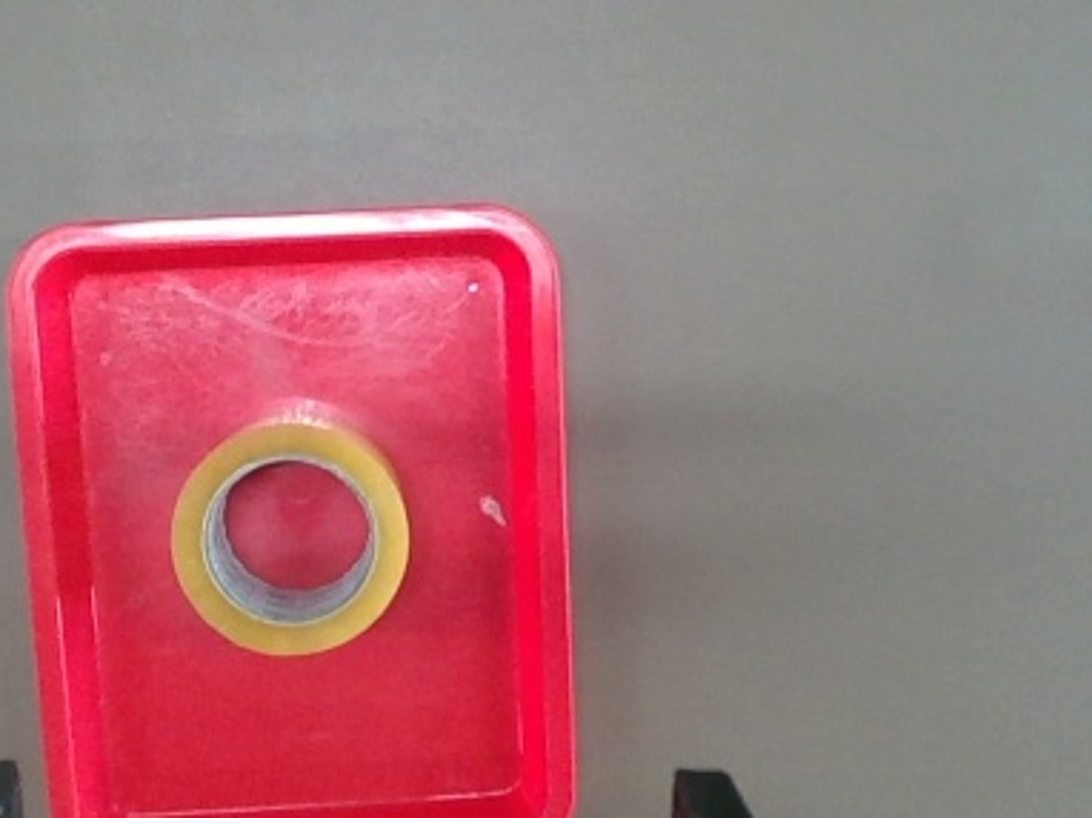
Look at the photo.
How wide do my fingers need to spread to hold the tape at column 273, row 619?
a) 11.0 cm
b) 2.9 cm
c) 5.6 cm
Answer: a) 11.0 cm
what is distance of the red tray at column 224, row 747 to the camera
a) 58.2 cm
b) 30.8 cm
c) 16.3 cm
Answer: a) 58.2 cm
